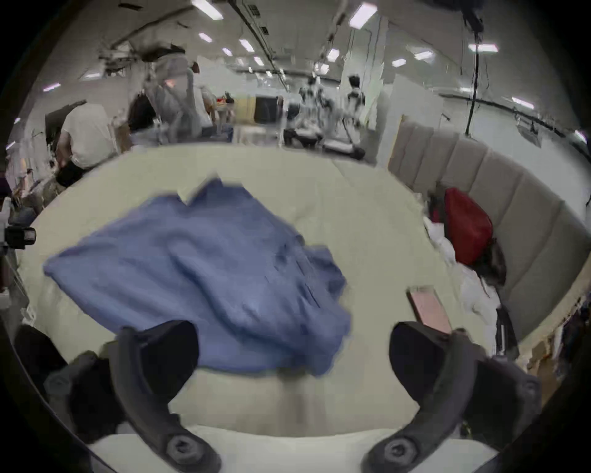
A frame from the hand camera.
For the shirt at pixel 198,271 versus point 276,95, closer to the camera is the shirt at pixel 198,271.
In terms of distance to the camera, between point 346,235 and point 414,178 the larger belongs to point 414,178.
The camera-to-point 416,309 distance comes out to 9 inches.
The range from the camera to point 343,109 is 84 inches.
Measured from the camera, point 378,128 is 99 inches away.
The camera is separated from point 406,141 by 29 inches.
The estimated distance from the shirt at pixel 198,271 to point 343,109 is 113 inches.
